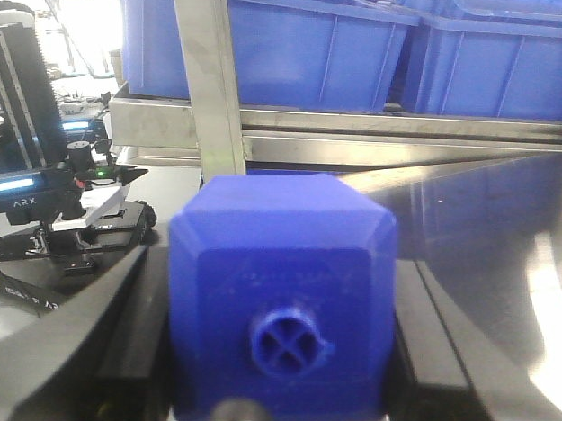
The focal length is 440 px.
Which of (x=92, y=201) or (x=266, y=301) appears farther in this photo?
(x=92, y=201)

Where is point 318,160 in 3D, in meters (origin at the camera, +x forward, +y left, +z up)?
(0.667, -0.057, 0.075)

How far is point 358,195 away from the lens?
0.104 meters

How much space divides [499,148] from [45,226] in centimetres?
128.2

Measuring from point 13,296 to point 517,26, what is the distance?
5.016 ft

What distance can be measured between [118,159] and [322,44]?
0.367 m

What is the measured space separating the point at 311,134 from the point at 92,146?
814 mm

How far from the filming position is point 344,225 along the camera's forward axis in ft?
0.268

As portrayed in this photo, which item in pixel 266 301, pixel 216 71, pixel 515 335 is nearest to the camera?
pixel 266 301

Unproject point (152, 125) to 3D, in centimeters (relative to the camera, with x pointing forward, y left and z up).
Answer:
(65.1, 19.1, 12.6)

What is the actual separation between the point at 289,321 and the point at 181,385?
2.6 cm

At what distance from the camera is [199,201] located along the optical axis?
9.4 cm

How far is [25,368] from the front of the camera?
0.065m

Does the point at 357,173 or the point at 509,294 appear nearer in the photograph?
the point at 509,294

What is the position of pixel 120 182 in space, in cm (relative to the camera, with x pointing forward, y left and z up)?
(130.9, 47.5, 8.4)

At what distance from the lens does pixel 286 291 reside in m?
0.078

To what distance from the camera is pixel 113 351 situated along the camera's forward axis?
3.27 inches

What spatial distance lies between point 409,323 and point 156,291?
54 mm

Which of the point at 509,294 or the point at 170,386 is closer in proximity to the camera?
the point at 170,386

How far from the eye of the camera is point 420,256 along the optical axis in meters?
0.493

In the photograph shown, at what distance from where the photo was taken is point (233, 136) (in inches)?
24.56

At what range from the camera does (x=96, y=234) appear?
61.10 inches

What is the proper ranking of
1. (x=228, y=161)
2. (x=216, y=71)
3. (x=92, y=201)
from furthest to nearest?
(x=92, y=201) → (x=228, y=161) → (x=216, y=71)
